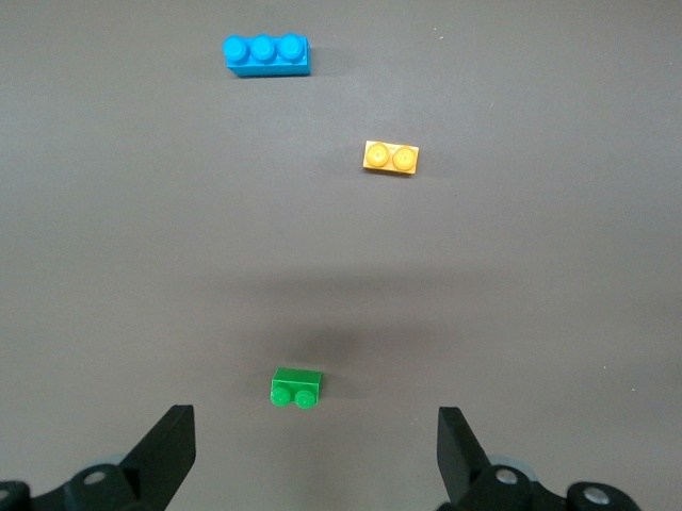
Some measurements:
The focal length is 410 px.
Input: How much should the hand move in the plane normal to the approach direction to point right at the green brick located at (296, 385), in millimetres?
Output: 53 millimetres left; 138 millimetres down
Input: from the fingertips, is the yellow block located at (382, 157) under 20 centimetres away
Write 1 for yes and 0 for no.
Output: 0
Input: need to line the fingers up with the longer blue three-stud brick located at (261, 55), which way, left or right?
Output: left
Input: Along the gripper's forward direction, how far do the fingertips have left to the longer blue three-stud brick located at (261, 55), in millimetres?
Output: about 322 millimetres
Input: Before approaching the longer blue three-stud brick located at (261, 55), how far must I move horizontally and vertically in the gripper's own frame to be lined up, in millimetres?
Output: 83 millimetres left; 265 millimetres up
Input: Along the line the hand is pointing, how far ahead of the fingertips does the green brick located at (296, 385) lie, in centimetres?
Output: about 37.2 centimetres
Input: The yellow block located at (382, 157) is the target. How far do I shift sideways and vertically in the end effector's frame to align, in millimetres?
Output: 53 millimetres right; 153 millimetres up
